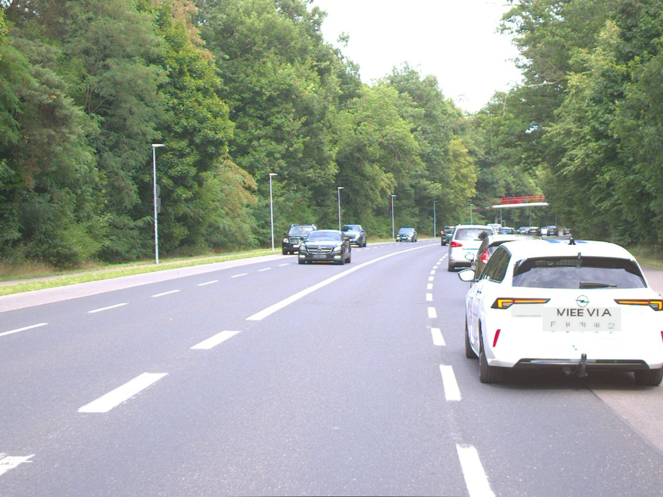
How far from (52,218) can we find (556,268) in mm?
45809

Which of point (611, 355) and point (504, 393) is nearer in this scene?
point (611, 355)

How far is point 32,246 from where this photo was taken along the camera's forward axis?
53.1 metres

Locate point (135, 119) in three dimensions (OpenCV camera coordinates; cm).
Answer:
(-937, -612, 6777)

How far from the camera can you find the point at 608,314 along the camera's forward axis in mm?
12441

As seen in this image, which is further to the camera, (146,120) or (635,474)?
(146,120)

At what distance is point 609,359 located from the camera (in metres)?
12.4

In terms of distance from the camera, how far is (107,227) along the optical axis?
205 ft

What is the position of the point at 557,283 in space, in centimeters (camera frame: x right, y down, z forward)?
(201, 31, 1259)

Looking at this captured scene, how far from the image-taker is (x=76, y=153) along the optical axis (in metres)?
51.0

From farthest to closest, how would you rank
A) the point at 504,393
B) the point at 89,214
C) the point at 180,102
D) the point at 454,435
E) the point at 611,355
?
the point at 180,102, the point at 89,214, the point at 504,393, the point at 611,355, the point at 454,435

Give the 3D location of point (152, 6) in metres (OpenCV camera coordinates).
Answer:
(-9.09, -12.18, 72.00)

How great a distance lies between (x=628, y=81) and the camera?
6148cm

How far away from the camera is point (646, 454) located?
31.9 feet

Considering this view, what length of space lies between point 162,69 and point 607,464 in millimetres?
56153

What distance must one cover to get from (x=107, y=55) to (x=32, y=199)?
1652cm

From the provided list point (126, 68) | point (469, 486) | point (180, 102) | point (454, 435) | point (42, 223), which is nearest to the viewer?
point (469, 486)

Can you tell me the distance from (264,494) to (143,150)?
2318 inches

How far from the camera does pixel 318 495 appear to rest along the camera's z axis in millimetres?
8162

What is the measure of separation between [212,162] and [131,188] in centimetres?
545

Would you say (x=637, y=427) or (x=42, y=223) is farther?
(x=42, y=223)

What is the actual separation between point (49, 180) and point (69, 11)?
6114mm

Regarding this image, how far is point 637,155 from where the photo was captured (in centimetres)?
5770
